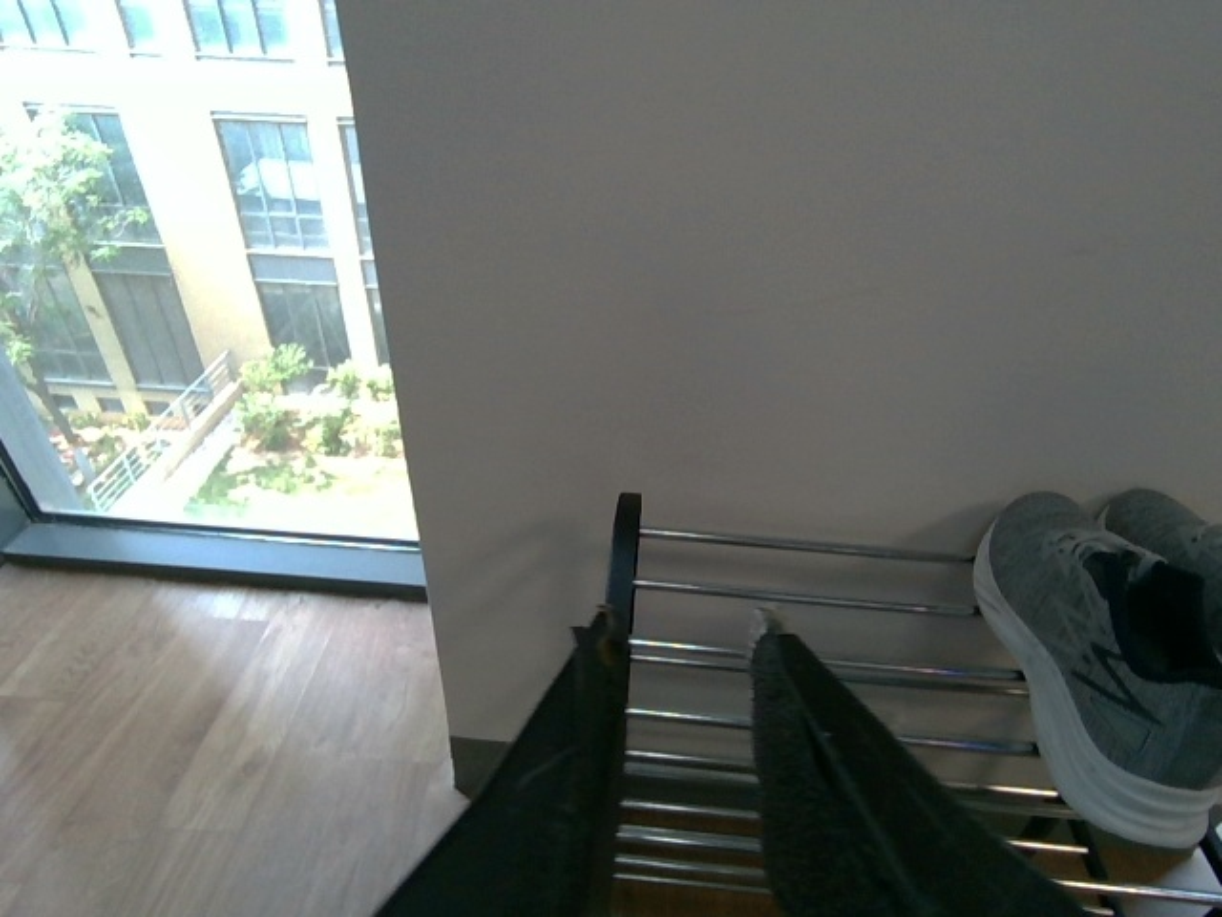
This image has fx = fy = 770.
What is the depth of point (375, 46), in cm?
43.5
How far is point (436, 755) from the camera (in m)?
0.963
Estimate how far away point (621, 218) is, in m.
0.472
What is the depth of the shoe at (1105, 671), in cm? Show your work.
Real size ~ 10.4 cm
Opposite edges: (1032, 702), (1201, 631)
Apparent size = sqrt((1201 - 1032)**2 + (702 - 631)**2) = 183 px
Depth = focal length * real size / apparent size = 770 * 10.4 / 183 = 43.8 cm
